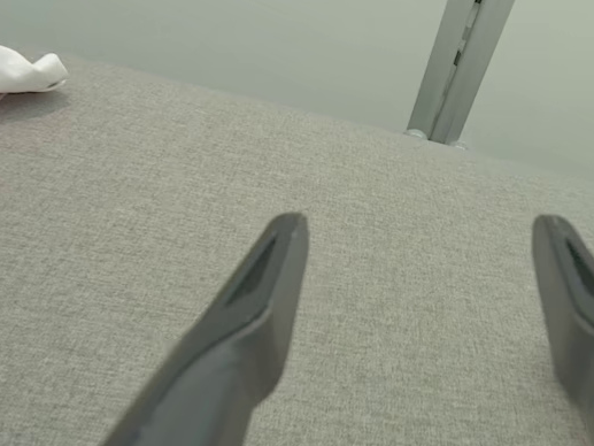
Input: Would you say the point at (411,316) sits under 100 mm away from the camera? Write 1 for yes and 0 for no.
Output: 0
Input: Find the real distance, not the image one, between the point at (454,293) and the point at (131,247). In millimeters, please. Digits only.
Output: 155
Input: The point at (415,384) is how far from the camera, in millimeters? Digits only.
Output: 231
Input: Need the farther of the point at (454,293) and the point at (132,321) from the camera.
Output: point at (454,293)
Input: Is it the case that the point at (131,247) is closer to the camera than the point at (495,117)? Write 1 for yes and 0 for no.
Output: 1
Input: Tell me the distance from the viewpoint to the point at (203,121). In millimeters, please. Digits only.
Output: 384
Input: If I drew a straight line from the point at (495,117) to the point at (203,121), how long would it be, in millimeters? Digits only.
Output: 476
